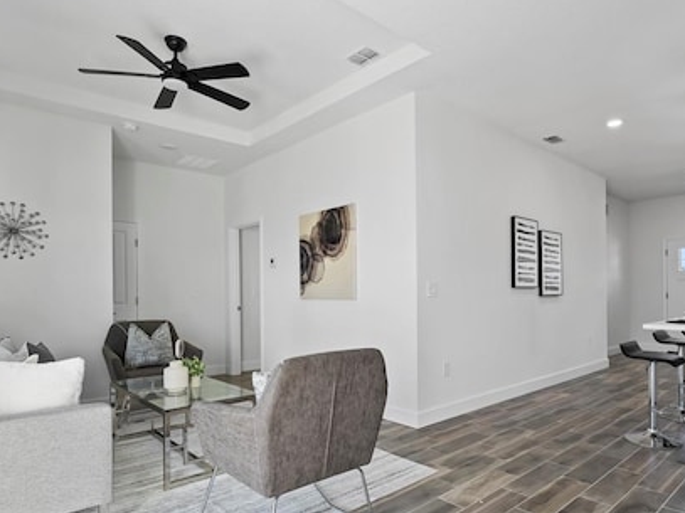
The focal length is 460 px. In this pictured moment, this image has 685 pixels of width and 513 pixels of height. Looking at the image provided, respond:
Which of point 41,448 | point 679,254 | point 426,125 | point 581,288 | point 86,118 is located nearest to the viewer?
point 41,448

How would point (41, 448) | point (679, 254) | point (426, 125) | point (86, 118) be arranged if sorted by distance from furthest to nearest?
point (679, 254) > point (86, 118) > point (426, 125) > point (41, 448)

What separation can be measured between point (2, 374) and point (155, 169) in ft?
14.9

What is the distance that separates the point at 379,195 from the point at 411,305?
1068mm

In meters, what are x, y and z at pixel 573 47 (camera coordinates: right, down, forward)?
(1.65, -1.48, 3.22)

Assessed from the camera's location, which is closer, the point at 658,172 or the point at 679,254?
the point at 658,172

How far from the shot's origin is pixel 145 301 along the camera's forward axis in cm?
615

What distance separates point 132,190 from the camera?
6.21 metres

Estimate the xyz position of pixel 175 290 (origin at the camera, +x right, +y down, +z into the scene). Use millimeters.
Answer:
(-2179, 471, 6380)

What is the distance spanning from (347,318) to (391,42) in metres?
2.46

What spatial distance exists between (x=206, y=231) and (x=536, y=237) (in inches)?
174

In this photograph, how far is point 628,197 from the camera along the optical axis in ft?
26.4

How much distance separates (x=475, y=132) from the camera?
4.54m

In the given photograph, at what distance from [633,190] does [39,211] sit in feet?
27.4

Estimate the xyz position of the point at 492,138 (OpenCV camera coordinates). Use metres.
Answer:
(1.57, -1.21, 4.74)

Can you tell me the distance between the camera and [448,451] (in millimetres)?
3189

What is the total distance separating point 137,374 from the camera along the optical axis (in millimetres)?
4362

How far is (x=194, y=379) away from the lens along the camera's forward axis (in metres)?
3.39

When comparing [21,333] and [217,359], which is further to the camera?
[217,359]

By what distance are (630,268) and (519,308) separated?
5001mm

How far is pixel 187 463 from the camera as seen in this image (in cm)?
316

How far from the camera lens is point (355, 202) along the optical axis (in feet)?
14.8
